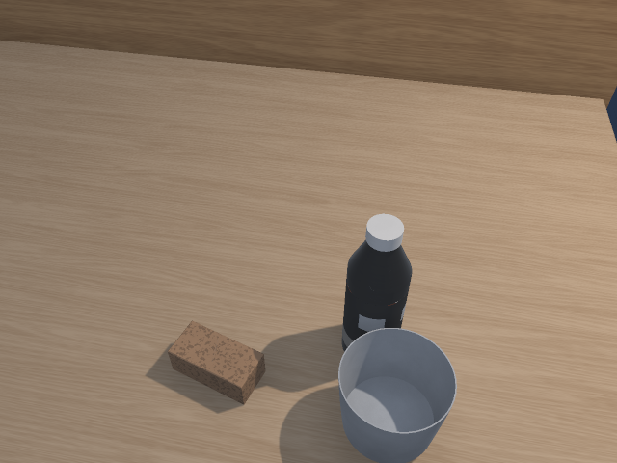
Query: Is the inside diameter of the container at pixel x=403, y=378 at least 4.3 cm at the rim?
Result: yes
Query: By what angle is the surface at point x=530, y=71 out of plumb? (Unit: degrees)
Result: 0
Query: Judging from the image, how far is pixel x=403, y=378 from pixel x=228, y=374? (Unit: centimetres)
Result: 16.6
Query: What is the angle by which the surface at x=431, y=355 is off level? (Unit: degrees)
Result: 86
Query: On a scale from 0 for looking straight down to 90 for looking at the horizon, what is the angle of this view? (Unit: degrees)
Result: 44
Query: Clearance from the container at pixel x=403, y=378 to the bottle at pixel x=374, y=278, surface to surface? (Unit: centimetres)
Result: 0.6
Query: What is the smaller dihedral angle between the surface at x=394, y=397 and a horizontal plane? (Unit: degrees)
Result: 0
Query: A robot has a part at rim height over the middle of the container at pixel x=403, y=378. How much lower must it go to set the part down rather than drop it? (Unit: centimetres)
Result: 7.2
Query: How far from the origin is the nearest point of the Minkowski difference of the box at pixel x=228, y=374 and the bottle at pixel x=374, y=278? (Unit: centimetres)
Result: 8.1
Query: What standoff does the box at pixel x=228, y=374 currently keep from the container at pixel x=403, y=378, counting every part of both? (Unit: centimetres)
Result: 7.9
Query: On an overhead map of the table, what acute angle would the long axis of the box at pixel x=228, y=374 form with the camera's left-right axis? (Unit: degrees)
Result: 27
